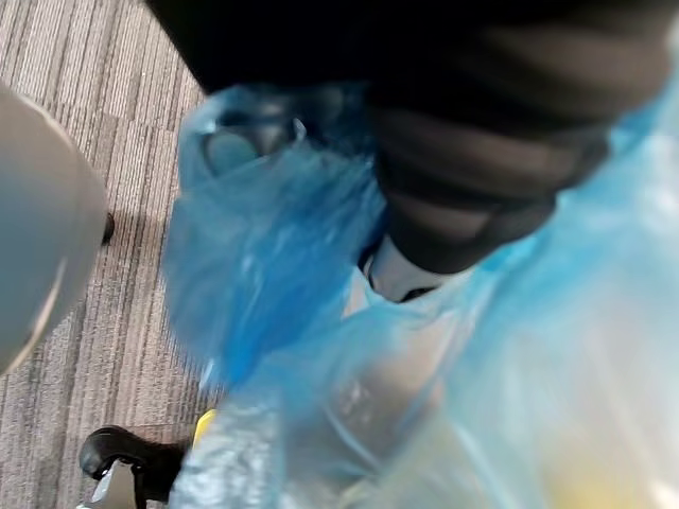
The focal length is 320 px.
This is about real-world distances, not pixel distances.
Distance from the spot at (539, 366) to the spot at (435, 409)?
around 6.4 centimeters
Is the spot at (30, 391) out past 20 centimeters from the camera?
yes
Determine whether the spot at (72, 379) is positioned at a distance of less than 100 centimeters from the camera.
yes
